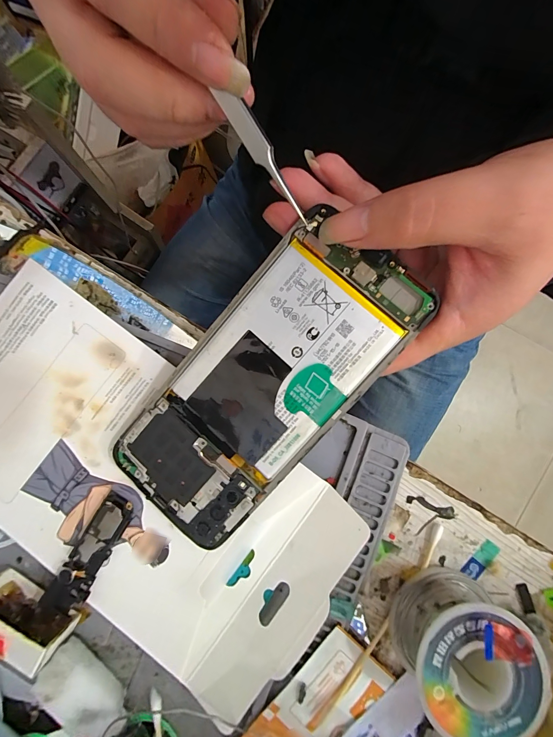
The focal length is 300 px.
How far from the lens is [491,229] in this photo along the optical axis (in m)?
0.107

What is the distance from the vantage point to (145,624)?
0.151m

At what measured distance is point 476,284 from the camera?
12.3cm

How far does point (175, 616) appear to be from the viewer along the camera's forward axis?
0.497 ft

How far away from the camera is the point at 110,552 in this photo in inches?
6.08

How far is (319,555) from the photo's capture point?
0.146m

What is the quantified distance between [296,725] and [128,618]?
9.6 centimetres

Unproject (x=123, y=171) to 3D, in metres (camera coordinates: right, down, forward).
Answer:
(-0.287, -0.369, 0.570)

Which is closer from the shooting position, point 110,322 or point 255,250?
point 110,322

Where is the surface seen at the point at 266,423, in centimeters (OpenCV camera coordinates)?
(-0.5, 2.5, 14.0)

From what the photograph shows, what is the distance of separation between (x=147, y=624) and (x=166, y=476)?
0.075 meters

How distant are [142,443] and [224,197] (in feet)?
1.280

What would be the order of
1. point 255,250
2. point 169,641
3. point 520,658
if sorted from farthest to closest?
point 255,250
point 169,641
point 520,658

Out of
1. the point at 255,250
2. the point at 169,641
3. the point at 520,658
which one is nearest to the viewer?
the point at 520,658

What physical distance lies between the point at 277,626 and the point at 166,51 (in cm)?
23.7

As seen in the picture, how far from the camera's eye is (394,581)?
0.160 metres

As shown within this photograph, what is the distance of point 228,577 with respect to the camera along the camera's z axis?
15.4cm

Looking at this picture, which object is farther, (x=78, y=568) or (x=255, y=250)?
(x=255, y=250)

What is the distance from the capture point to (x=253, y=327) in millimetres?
141

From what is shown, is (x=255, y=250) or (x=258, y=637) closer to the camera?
(x=258, y=637)

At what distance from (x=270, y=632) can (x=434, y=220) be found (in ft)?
0.620

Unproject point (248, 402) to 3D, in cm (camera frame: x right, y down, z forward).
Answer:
(-1.3, 1.6, 14.0)

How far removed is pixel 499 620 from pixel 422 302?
137 millimetres
